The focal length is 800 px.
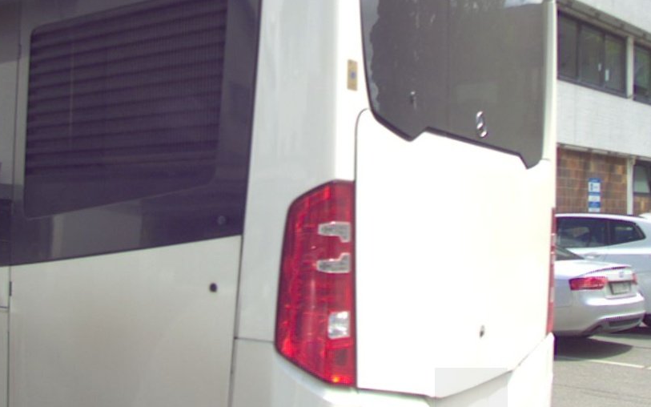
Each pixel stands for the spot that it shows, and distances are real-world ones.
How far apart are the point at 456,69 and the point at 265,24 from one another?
0.80 m

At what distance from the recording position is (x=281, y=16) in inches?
108

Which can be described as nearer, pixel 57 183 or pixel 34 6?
pixel 34 6

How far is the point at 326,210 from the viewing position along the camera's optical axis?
8.43ft

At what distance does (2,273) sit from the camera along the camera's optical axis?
3.43 metres

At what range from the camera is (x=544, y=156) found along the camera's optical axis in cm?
228

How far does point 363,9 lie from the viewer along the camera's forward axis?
8.71 feet

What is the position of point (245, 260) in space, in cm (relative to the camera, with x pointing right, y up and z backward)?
(-27, -19, -270)

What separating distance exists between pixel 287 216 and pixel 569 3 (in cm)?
100

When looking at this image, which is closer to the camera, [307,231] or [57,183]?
[307,231]

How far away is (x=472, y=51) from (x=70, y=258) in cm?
176

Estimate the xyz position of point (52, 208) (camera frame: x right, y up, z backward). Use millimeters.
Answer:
(-1529, -30, -4346)

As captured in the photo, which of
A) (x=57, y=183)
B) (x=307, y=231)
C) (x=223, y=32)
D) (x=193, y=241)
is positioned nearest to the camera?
(x=307, y=231)

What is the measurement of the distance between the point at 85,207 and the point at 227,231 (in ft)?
10.3

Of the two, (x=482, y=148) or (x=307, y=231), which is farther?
(x=307, y=231)

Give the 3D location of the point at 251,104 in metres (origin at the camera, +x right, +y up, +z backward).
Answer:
(-0.26, 0.34, -2.83)

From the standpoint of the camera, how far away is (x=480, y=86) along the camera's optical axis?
2.31 meters

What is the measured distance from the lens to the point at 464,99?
7.74ft

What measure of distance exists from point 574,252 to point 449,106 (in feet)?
1.72

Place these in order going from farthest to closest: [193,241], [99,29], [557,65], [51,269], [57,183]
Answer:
1. [99,29]
2. [57,183]
3. [51,269]
4. [193,241]
5. [557,65]

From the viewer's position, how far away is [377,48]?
102 inches

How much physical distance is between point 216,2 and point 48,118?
3.22 metres

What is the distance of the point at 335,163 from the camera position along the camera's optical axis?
8.61ft
